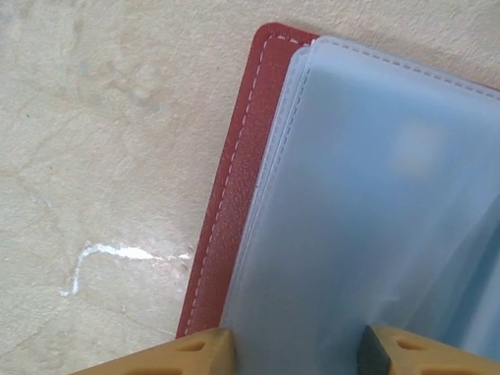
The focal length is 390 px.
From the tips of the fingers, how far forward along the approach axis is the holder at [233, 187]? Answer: 1.5 cm
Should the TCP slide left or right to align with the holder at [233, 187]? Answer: Left
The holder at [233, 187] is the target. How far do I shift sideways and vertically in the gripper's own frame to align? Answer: 1.7 cm left, then 3.5 cm up
